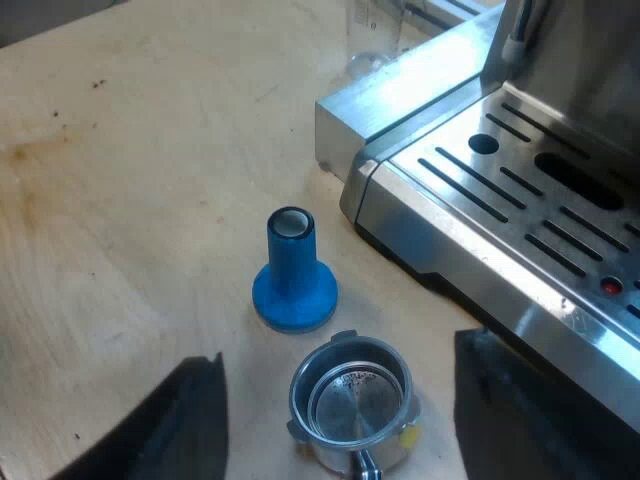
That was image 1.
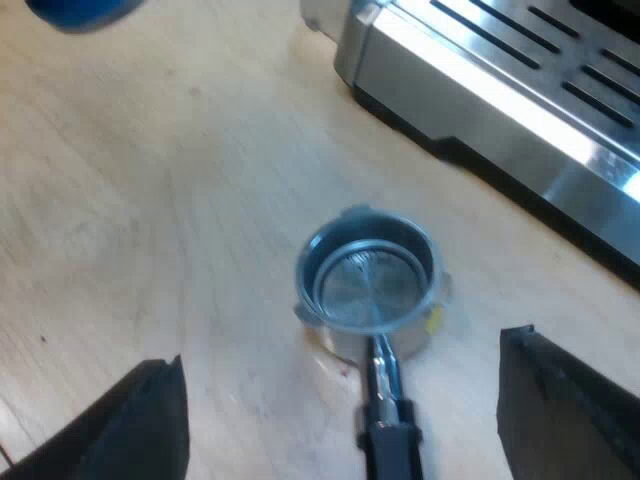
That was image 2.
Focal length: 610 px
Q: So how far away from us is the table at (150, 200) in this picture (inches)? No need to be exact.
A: 12 inches
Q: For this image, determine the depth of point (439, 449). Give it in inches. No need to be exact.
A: 10 inches
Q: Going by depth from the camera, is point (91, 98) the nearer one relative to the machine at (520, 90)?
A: no
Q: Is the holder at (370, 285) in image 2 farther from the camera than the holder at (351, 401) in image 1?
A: no
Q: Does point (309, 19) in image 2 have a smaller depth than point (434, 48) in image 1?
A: yes
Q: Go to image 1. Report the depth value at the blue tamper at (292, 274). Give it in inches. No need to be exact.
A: 13 inches
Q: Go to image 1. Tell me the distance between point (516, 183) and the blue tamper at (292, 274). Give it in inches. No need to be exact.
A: 6 inches
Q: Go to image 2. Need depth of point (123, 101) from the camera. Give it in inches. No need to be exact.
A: 14 inches
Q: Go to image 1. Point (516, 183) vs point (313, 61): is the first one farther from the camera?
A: no
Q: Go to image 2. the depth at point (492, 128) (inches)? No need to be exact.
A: 11 inches
